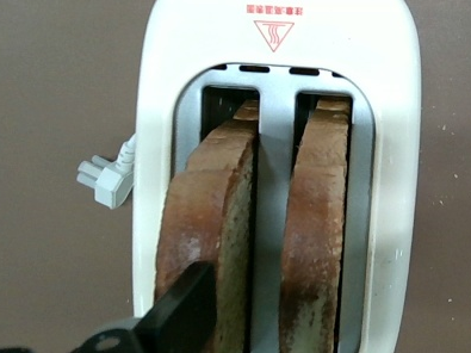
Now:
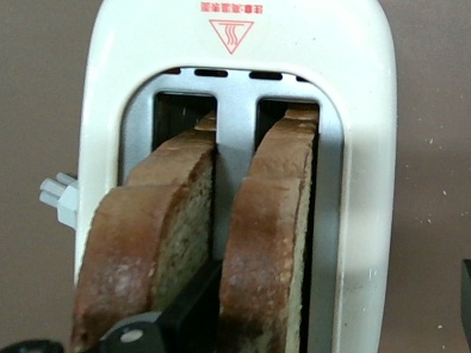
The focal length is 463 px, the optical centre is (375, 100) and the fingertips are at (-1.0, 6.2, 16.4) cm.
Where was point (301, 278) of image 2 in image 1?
[340, 253]
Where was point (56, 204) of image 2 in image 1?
[94, 185]
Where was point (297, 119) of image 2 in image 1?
[329, 110]
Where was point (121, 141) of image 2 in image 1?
[173, 130]
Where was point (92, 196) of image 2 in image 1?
[149, 179]
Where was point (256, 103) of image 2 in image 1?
[295, 96]
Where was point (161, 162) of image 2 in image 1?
[213, 150]
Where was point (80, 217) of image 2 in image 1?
[137, 197]
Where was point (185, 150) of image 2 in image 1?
[232, 139]
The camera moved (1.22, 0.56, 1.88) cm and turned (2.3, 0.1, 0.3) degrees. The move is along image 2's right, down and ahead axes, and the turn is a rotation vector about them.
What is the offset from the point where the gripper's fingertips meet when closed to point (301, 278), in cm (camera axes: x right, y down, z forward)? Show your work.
In image 1: (340, 253)
Lens distortion: small
Without the rotation = (340, 253) rotated by (-2.3, -0.1, -0.3) degrees = (340, 274)
Parallax in x = 340 − 301 = 39 px
Pixels from centre = 340 − 375 = -35 px
Depth = (focal length × move right − pixels from centre × move ahead) ÷ parallax = (463 × 1.22 − (-35) × 1.88) ÷ 39 = (564.86 − (-65.8)) ÷ 39 = 630.66 ÷ 39 = 16.2 cm
Right of the camera = (x − centre x) × depth ÷ focal length = (301 − 375) × 16.2 ÷ 463 = -2.6 cm
Down from the camera = (y − centre y) × depth ÷ focal length = (278 − 100) × 16.2 ÷ 463 = 6.2 cm
From the fingertips = (right, down, depth) − fingertips = (-2.6, 6.2, 16.2) − (-1.0, 6.2, 16.4) = (-1.6, 0.0, -0.2) cm
Between the fingers? yes
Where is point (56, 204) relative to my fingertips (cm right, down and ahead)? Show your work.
In image 1: (94, 185)
Lens distortion: small
Without the rotation = (94, 185) rotated by (-2.3, -0.1, -0.3) degrees = (91, 206)
Parallax in x = 91 − 56 = 35 px
Pixels from centre = 91 − 375 = -284 px
Depth = (focal length × move right − pixels from centre × move ahead) ÷ parallax = (463 × 1.22 − (-284) × 1.88) ÷ 35 = (564.86 − (-533.92)) ÷ 35 = 1098.78 ÷ 35 = 31.4 cm
Right of the camera ≈ -21.9 cm
Down from the camera ≈ 7.1 cm
From the fingertips = (right, down, depth) − fingertips = (-21.9, 7.1, 31.4) − (-1.0, 6.2, 16.4) = (-20.9, 0.9, 15.0) cm
Between the fingers? no
